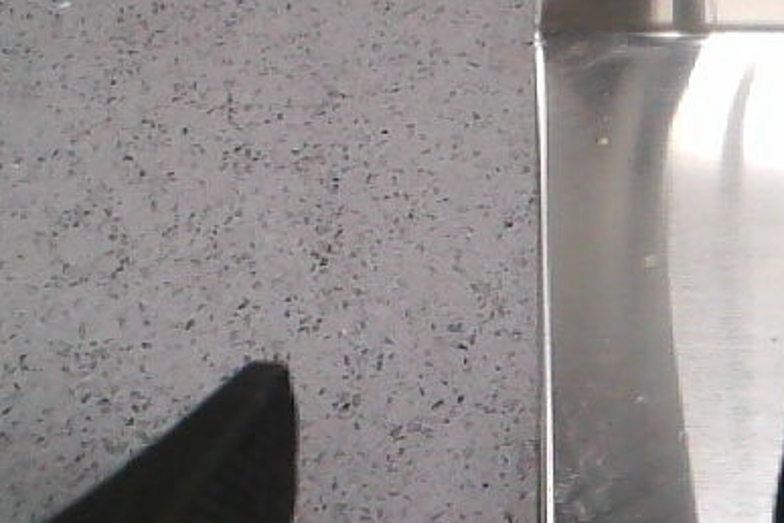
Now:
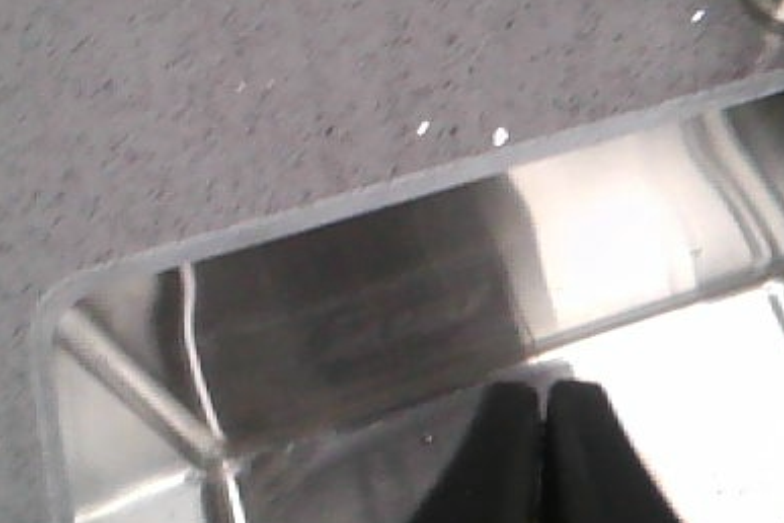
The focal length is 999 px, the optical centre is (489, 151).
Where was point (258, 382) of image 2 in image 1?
out of view
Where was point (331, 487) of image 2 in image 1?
[618, 74]
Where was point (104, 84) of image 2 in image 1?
out of view
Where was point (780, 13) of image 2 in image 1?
out of view
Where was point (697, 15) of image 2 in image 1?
out of view
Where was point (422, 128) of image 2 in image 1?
out of view
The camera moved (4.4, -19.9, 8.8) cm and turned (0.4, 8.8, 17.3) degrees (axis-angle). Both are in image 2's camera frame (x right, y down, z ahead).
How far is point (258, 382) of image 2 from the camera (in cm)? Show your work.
Same point in image 1: out of view, so can't triangulate
Estimated depth ≈ 41.8 cm
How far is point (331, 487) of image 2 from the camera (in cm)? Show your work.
Same point in image 1: (618, 74)
Lens distortion: small
Without the rotation = (618, 74) rotated by (-0.4, -8.8, -17.3) degrees = (439, 70)
Disparity in y = 70 - 487 = -417 px
Pixels from centre = 70 - 151 = -81 px
Depth = (focal length × move down - pixels from centre × move ahead) / disparity = (999 × (-19.9) - (-81) × 8.8) / (-417) = (-19880.1 - (-712.8)) / (-417) = -19167.3 / (-417) = 46.0 cm
